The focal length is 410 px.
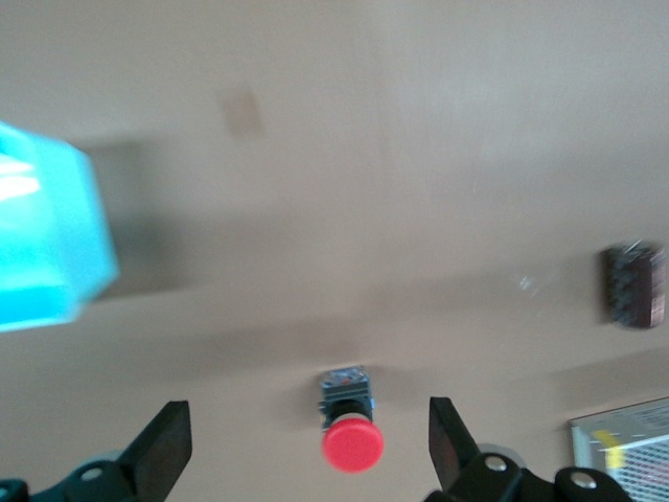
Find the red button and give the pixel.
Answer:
(352, 443)

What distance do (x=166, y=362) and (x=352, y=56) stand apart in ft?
0.861

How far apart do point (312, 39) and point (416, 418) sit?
0.988 feet

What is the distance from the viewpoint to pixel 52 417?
318mm

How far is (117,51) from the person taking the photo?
0.858 feet

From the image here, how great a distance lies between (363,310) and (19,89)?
0.911 ft

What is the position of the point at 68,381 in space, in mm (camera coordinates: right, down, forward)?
(-209, 98, 311)

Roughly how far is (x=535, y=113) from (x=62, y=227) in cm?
31.6

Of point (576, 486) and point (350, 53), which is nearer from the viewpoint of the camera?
point (576, 486)

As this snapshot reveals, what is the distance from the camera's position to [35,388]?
311 mm

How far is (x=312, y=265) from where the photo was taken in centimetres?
30.2

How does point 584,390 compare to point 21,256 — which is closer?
point 21,256

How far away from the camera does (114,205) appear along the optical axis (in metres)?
0.283

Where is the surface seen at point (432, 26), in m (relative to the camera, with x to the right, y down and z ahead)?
(0.063, -0.153, 0.269)

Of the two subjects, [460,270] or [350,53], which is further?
[460,270]

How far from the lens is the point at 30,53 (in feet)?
0.850

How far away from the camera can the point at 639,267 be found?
0.997 ft

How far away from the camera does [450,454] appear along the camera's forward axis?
0.121 m
